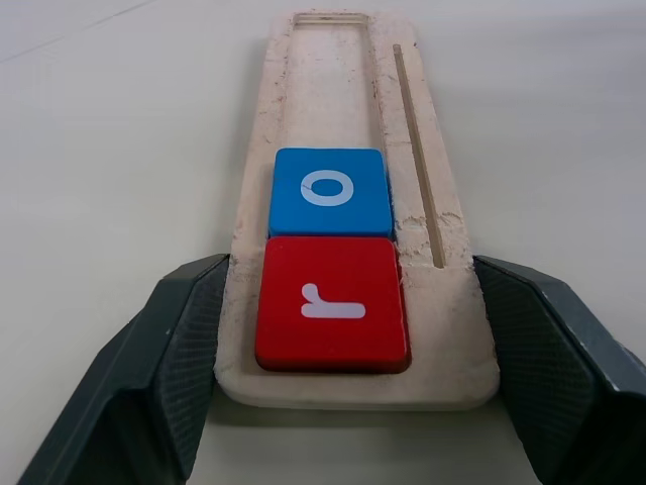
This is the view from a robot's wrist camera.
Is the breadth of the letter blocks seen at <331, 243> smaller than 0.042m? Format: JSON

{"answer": true}

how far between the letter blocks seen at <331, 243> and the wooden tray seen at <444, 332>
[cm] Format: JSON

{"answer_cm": 3.3}

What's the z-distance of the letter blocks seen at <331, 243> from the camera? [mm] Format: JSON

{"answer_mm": 95}

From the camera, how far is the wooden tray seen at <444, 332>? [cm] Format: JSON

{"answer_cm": 8.7}

